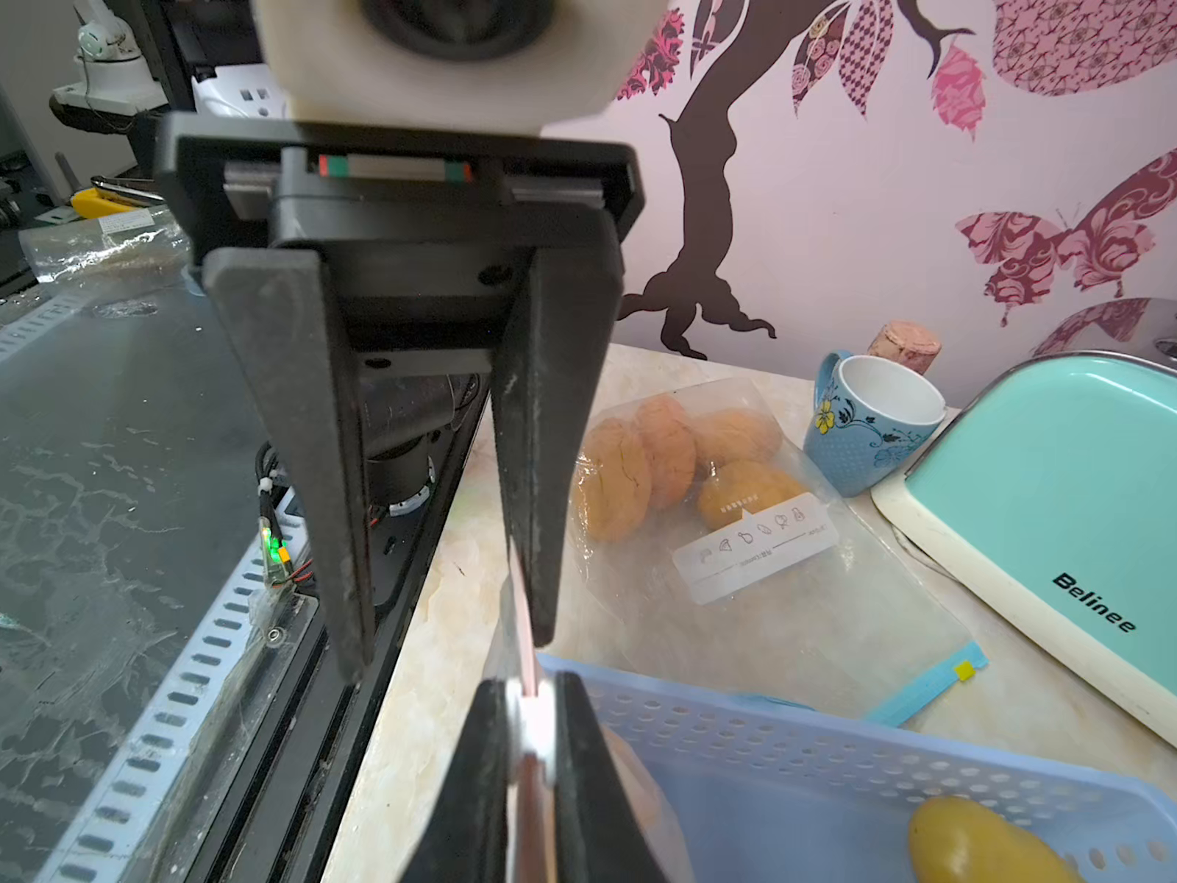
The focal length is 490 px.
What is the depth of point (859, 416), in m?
0.391
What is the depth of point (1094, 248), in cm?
48.3
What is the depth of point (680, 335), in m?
0.639
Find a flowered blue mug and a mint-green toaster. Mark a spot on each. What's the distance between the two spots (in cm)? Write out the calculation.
Flowered blue mug: pixel (866, 421), depth ≈ 38.7 cm
Mint-green toaster: pixel (1105, 498), depth ≈ 31.3 cm
Gap across the image ≈ 11.2 cm
Depth gap = 38.7 − 31.3 = 7.4 cm
Distance = √(gap across the image² + depth gap²) = √(11.2² + 7.4²) = 13.4 cm
